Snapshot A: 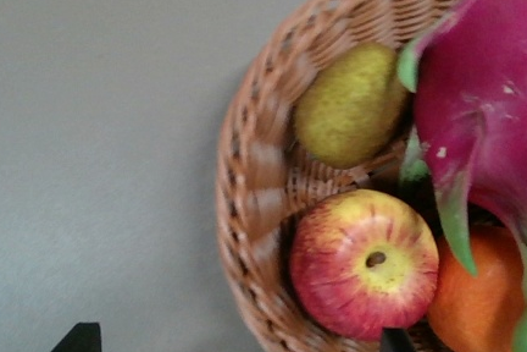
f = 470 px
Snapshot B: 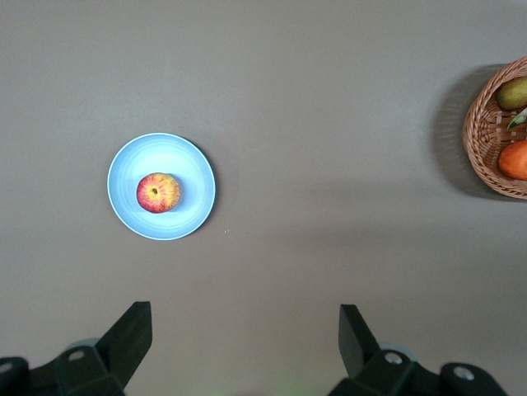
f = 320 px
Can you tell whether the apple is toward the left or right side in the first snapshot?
Right.

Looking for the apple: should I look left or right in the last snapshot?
Left.

